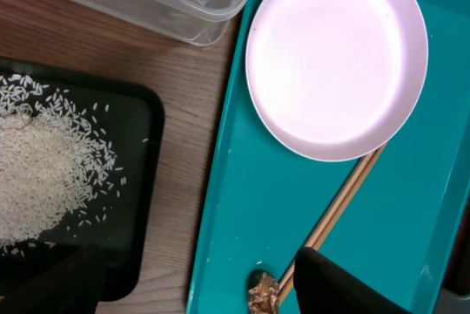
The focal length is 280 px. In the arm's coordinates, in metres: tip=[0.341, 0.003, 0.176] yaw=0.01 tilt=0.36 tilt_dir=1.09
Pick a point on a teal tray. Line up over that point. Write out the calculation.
Teal tray: pixel (272, 187)
Going straight down, the gripper lands at: (166, 167)
Error right in the image ≈ 0.109 m
Error up in the image ≈ -0.024 m
Image right, in the arm's axes = (cos(yaw), sin(yaw)) = (cos(0.01), sin(0.01)) = (1.000, 0.010)
Image up, in the arm's axes = (-sin(yaw), cos(yaw)) = (-0.010, 1.000)
Move = error right · image right + error up · image up = 0.109 · (1.000, 0.010) + (-0.024) · (-0.010, 1.000) = (0.109, -0.023) m
New position = tip + move = (0.341, 0.003) + (0.109, -0.023) = (0.450, -0.020) m
Length of the move = √(0.109² + (-0.023)²) = 0.111 m
Lined up before moving (within 0.02 m)? 0.111 ≥ 0.02, so no
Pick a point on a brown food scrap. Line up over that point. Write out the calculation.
Brown food scrap: pixel (263, 293)
Going straight down, the gripper lands at: (166, 167)
Error right in the image ≈ 0.098 m
Error up in the image ≈ -0.133 m
Image right, in the arm's axes = (cos(yaw), sin(yaw)) = (cos(0.01), sin(0.01)) = (1.000, 0.010)
Image up, in the arm's axes = (-sin(yaw), cos(yaw)) = (-0.010, 1.000)
Move = error right · image right + error up · image up = 0.098 · (1.000, 0.010) + (-0.133) · (-0.010, 1.000) = (0.099, -0.132) m
New position = tip + move = (0.341, 0.003) + (0.099, -0.132) = (0.440, -0.129) m
Length of the move = √(0.099² + (-0.132)²) = 0.165 m
Lined up before moving (within 0.02 m)? 0.165 ≥ 0.02, so no
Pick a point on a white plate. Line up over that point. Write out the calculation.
White plate: pixel (338, 51)
Going straight down, the gripper lands at: (166, 167)
Error right in the image ≈ 0.168 m
Error up in the image ≈ 0.114 m
Image right, in the arm's axes = (cos(yaw), sin(yaw)) = (cos(0.01), sin(0.01)) = (1.000, 0.010)
Image up, in the arm's axes = (-sin(yaw), cos(yaw)) = (-0.010, 1.000)
Move = error right · image right + error up · image up = 0.168 · (1.000, 0.010) + 0.114 · (-0.010, 1.000) = (0.167, 0.116) m
New position = tip + move = (0.341, 0.003) + (0.167, 0.116) = (0.508, 0.119) m
Length of the move = √(0.167² + 0.116²) = 0.203 m
Lined up before moving (within 0.02 m)? 0.203 ≥ 0.02, so no
